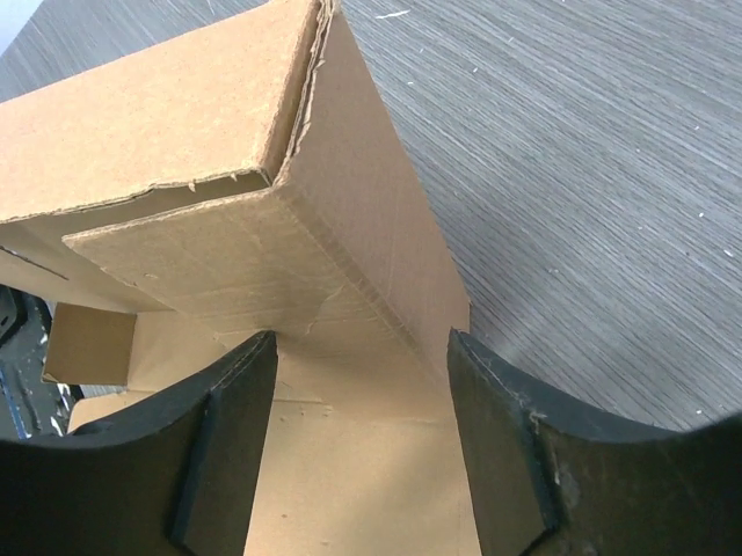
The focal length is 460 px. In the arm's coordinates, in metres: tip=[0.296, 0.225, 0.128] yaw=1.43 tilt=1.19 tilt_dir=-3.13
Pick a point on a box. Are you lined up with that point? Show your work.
Box: at (215, 180)
Going straight down, the gripper lands at: (358, 337)
Gap right in the picture ≈ 0.003 m
Gap up in the picture ≈ 0.018 m
Picture right, in the arm's axes = (cos(yaw), sin(yaw)) = (cos(1.43), sin(1.43)) = (0.140, 0.990)
Picture up, in the arm's axes = (-sin(yaw), cos(yaw)) = (-0.990, 0.140)
Move = gap right · picture right + gap up · picture up = 0.003 · (0.140, 0.990) + 0.018 · (-0.990, 0.140) = (-0.017, 0.005) m
Target = tip + move = (0.296, 0.225) + (-0.017, 0.005) = (0.279, 0.230) m
Distance to move = √((-0.017)² + 0.005²) = 0.018 m
Lined up (within 0.02 m)? 0.018 < 0.02, so yes
